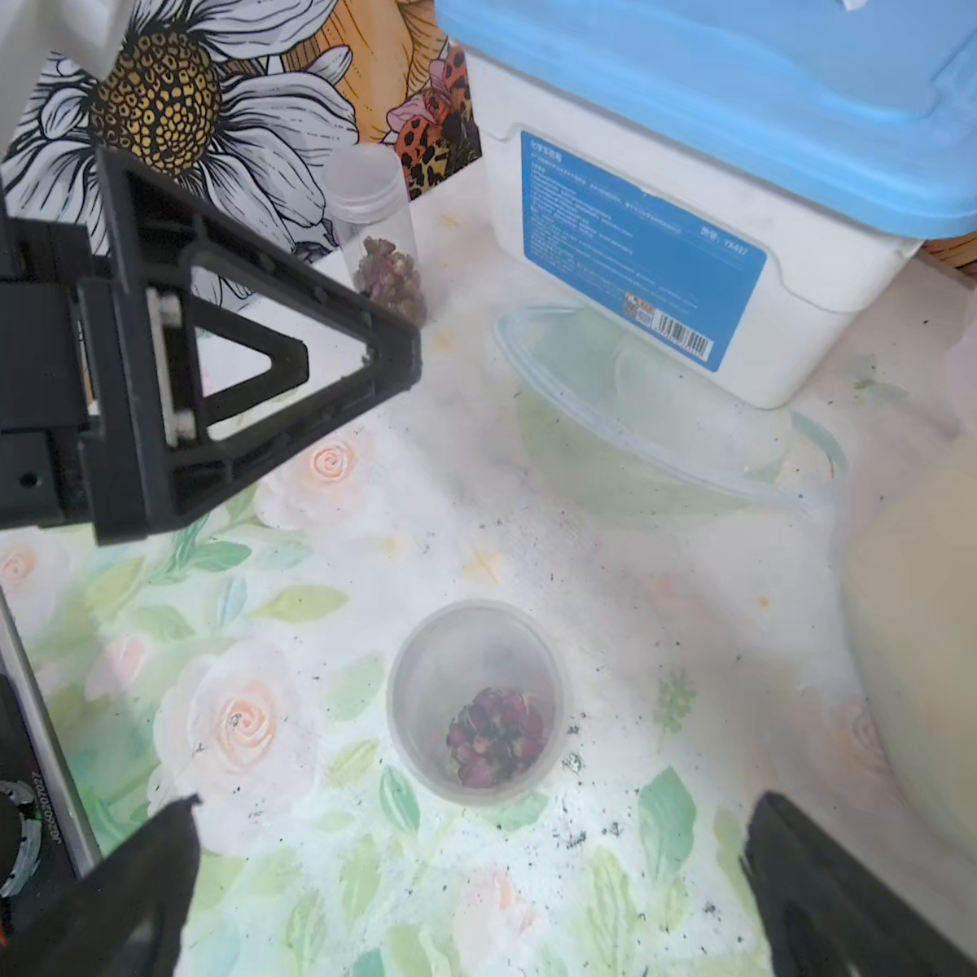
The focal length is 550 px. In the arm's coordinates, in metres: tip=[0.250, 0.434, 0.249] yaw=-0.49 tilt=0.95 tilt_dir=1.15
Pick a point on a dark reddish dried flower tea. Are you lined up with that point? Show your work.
Dark reddish dried flower tea: pixel (496, 738)
Where the gripper would land if lowered vertically: (510, 819)
Error right in the image ≈ -0.007 m
Error up in the image ≈ 0.038 m
Image right, in the arm's axes = (cos(yaw), sin(yaw)) = (cos(-0.49), sin(-0.49)) = (0.882, -0.471)
Image up, in the arm's axes = (-sin(yaw), cos(yaw)) = (0.471, 0.882)
Move = error right × image right + error up × image up = -0.007 × (0.882, -0.471) + 0.038 × (0.471, 0.882) = (0.012, 0.037) m
Target = tip + move = (0.250, 0.434) + (0.012, 0.037) = (0.262, 0.471) m
Distance to move = √(0.012² + 0.037²) = 0.039 m
Lined up (within 0.02 m)? 0.039 ≥ 0.02, so no
